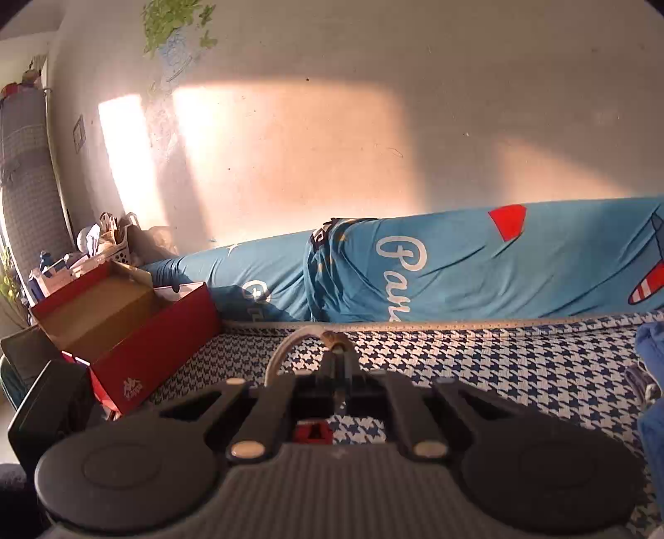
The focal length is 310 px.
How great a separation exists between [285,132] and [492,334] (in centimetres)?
55.7

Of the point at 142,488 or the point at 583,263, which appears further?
the point at 583,263

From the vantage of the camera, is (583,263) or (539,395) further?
(583,263)

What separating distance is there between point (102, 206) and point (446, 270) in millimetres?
1522

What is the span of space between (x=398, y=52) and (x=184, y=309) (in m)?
0.68

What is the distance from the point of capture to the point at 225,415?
70 mm

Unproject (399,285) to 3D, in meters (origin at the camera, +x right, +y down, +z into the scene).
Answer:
(0.098, -0.008, 0.507)

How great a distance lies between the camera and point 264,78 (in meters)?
0.55

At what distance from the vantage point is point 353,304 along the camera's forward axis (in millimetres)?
553

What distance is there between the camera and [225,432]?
0.07 meters

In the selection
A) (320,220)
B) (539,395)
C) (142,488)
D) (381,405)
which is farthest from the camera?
(320,220)

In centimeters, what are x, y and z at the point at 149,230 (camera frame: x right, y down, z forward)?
(-72.1, -22.6, 99.2)

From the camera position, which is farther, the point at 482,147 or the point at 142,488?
the point at 482,147

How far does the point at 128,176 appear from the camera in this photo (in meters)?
0.94

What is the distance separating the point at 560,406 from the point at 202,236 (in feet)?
3.05

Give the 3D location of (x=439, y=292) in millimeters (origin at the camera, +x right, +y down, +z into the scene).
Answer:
(157, 4, 475)

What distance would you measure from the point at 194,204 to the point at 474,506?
94.4 centimetres

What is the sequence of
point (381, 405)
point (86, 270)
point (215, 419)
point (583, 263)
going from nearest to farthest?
point (215, 419), point (381, 405), point (583, 263), point (86, 270)

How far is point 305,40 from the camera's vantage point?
47.5 centimetres

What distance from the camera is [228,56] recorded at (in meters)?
0.55

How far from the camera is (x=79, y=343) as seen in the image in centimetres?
55.8

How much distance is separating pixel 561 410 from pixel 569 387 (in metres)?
0.04

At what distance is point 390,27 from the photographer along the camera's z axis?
0.41 m
